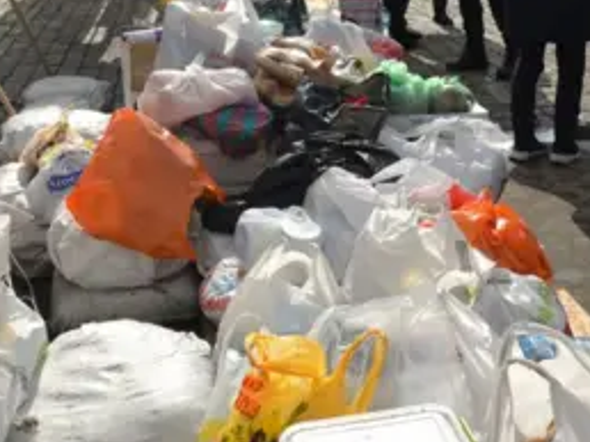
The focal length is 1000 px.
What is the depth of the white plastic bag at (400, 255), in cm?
288.7
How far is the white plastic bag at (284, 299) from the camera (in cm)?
271.1
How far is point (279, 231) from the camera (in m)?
3.279
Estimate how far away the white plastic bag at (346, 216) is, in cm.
341.5
